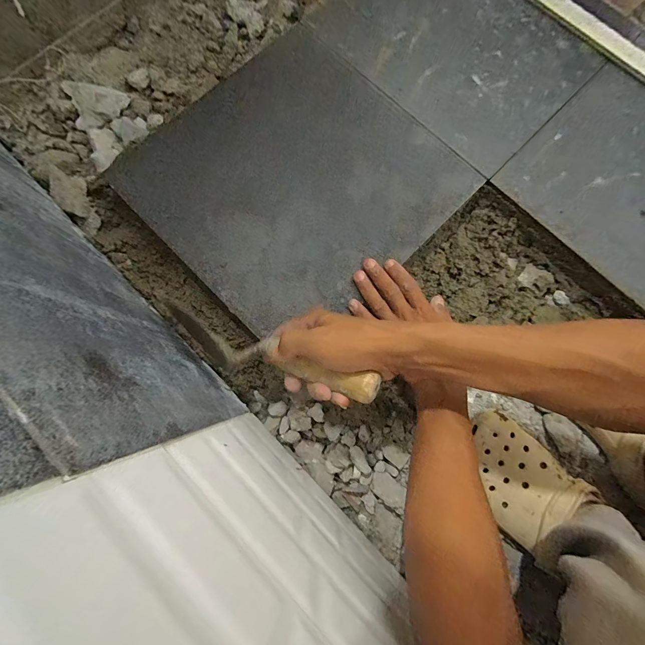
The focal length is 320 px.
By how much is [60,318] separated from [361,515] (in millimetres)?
407

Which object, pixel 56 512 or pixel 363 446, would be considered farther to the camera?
pixel 363 446

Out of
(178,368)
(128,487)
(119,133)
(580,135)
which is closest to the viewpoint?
(128,487)

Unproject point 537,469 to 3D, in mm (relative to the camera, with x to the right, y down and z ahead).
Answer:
(265, 182, 397)

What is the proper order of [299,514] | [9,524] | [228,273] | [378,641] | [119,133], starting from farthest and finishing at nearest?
[119,133] → [228,273] → [299,514] → [378,641] → [9,524]

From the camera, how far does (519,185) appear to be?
0.47m

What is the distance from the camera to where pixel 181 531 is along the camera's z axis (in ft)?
0.49

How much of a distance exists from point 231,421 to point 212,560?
0.610 feet

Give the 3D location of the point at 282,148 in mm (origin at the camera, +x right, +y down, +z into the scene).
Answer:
(-60, -261, 483)

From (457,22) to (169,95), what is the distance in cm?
50.4

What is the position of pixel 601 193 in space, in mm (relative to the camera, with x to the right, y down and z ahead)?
(411, -191, 473)

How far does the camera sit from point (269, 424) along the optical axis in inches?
17.70

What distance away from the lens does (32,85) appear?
557 mm

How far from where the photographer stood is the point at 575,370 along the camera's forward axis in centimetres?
24.6

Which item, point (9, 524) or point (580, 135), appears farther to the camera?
point (580, 135)

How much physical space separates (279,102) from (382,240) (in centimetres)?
27.3

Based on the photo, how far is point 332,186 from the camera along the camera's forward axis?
0.47m

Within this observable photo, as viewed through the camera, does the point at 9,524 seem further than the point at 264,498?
No

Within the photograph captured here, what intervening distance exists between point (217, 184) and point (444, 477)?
1.510ft

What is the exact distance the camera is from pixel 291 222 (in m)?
0.46

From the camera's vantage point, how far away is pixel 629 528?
0.34 meters

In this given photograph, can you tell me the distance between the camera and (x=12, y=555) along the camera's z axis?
0.287 feet

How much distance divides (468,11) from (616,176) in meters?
0.36
